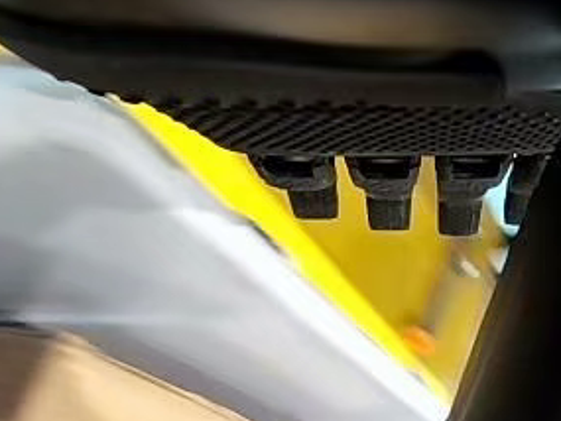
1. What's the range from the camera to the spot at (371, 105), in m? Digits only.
0.068
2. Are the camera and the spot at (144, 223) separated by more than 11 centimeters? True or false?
True.
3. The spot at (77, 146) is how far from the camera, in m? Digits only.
0.216
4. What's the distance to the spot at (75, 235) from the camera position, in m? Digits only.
0.240
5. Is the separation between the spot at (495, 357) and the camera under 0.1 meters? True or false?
True.
